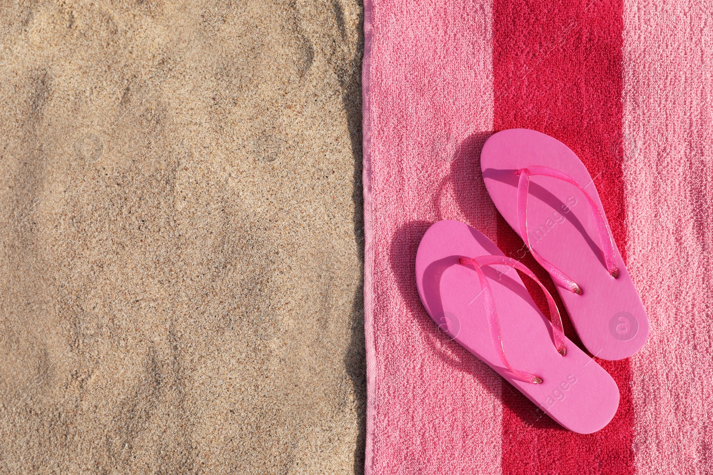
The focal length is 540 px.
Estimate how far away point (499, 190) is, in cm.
53.5
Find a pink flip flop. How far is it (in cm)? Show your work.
Pixel: (566, 236)
Edges: (506, 131), (633, 353)
Size in pixels = sqrt((633 - 506)^2 + (353 - 131)^2) = 256 px
Physical size ≈ 25.4 cm
Distance from the camera = focal length * physical size / size in pixels = 540 * 25.4 / 256 = 53.6 cm
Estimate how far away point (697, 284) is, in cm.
53.3
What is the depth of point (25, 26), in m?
0.511
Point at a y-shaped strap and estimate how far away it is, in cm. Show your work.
Pixel: (496, 320)
Edges: (483, 256), (540, 381)
Size in pixels = sqrt((540 - 483)^2 + (381 - 256)^2) = 137 px
Physical size ≈ 13.3 cm
Distance from the camera = focal length * physical size / size in pixels = 540 * 13.3 / 137 = 52.4 cm
